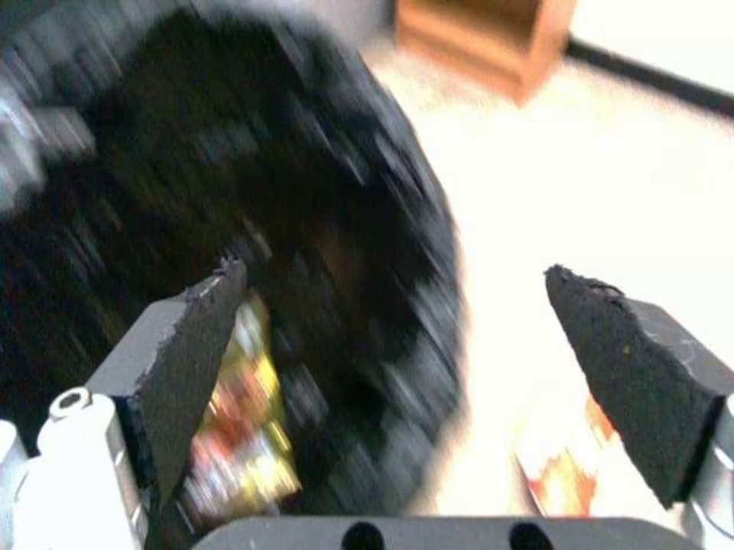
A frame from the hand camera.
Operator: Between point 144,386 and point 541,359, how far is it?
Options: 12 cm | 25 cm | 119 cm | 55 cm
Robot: 55 cm
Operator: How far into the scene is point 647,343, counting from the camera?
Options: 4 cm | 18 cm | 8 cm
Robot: 8 cm
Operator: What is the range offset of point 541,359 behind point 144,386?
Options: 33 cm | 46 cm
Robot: 46 cm
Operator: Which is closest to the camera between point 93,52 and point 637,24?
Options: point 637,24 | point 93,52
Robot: point 93,52
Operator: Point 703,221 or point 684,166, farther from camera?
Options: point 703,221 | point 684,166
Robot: point 684,166
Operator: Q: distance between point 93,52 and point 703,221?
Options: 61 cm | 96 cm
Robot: 96 cm
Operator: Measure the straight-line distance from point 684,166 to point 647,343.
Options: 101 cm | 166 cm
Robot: 101 cm
